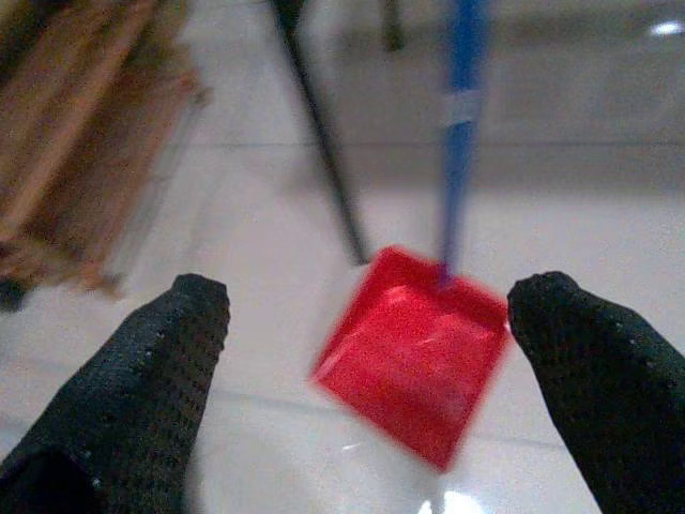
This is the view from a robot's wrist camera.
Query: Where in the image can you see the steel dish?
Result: Can't see any steel dish.
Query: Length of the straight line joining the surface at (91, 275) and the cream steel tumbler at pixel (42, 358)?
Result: Not in the image.
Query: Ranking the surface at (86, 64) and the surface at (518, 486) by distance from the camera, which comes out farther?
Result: The surface at (86, 64).
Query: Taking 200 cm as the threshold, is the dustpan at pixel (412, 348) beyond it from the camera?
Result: Nope.
